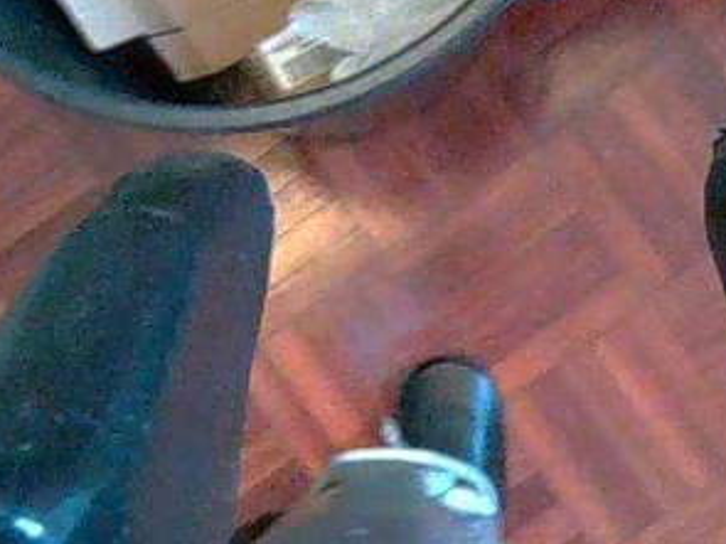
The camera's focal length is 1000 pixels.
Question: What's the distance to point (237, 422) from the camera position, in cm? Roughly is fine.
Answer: 8 cm.

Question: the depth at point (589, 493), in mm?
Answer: 626 mm.

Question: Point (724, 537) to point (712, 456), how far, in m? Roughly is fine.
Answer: 0.05 m.

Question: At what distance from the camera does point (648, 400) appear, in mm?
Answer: 620 mm.

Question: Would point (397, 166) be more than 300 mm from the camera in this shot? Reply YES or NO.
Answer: YES.

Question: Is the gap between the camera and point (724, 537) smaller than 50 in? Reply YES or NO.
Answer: YES.

